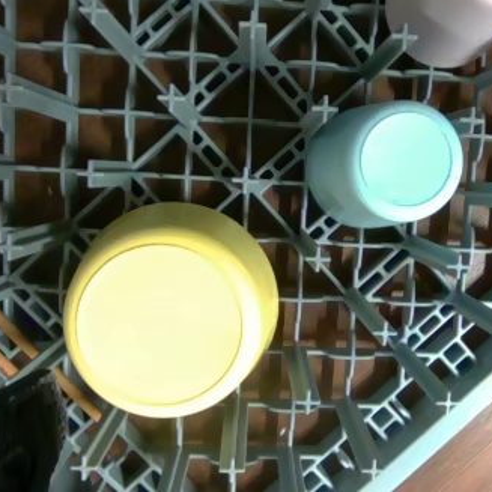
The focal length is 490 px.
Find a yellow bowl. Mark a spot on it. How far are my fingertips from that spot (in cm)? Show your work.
Where the fingertips would meet: pixel (291, 398), depth ≈ 9.5 cm
Yellow bowl: pixel (170, 298), depth ≈ 23.8 cm
Ahead = object depth - fingertip depth = 23.8 - 9.5 = 14.3 cm
Right of the fingertips ≈ -5.9 cm
Down from the fingertips ≈ 0.4 cm
Distance = √(ahead² + right² + down²) = √(14.3² + (-5.9)² + 0.4²) = 15.5 cm
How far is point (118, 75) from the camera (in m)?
0.314
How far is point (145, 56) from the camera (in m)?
0.307
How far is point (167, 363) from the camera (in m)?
0.241
